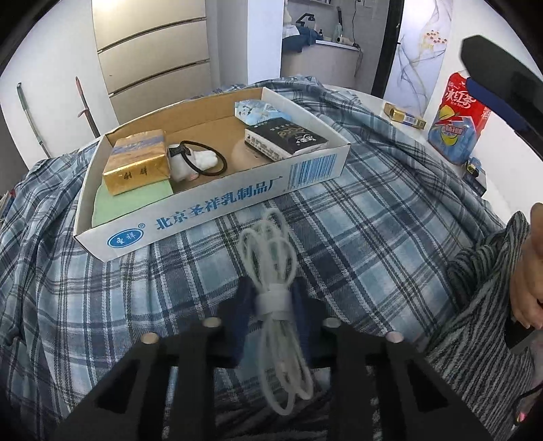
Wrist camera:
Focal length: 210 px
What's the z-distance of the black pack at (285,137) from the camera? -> I'd say 16.4 centimeters.
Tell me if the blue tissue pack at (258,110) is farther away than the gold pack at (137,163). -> yes
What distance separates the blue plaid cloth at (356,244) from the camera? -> I'd say 15.7 centimeters.
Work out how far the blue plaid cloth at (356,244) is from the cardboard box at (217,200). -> Close to 11.3 centimeters.
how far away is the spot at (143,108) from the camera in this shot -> Maybe 75.0 centimeters.
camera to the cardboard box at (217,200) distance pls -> Maybe 14.7 centimeters.
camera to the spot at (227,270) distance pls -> 14.1 centimeters.
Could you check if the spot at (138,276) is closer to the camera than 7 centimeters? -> no
